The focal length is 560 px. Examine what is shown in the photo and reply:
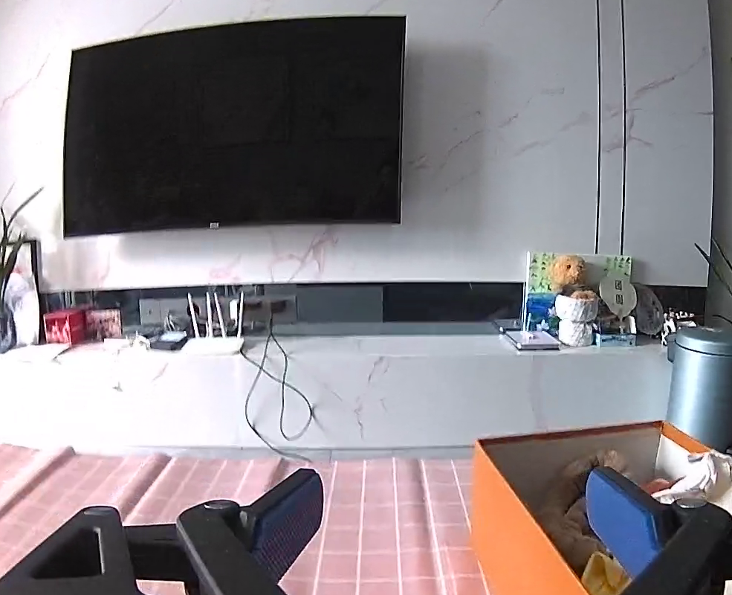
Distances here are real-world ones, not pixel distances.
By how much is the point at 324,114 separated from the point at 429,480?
1.324 m

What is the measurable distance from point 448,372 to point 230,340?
715 millimetres

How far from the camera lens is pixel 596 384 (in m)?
1.635

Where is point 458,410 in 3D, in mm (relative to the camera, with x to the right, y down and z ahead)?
(281, 344, 1657)

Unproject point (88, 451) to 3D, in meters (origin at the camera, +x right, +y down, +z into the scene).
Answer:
(-0.986, 0.500, 1.707)

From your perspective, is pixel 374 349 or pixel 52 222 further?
pixel 52 222

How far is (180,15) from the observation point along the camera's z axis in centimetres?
173.9

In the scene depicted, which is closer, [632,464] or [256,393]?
[632,464]

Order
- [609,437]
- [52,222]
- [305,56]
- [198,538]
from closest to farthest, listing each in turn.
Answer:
[198,538], [609,437], [305,56], [52,222]

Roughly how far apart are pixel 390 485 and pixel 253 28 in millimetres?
1547

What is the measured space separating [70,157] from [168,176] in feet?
1.358

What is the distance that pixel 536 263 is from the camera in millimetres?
1817

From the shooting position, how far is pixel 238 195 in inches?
68.05

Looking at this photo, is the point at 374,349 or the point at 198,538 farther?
the point at 374,349

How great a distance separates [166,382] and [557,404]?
123.8 centimetres

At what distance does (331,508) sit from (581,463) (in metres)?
0.278

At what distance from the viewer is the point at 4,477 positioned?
2.059ft

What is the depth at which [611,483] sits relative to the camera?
0.112 meters

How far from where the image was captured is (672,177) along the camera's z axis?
5.799ft

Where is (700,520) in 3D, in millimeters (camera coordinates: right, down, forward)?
(57, 38, 78)

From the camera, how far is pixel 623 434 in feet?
1.627

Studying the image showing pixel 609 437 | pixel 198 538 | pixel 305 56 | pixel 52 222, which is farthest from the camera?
pixel 52 222

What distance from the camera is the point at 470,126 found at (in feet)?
5.834
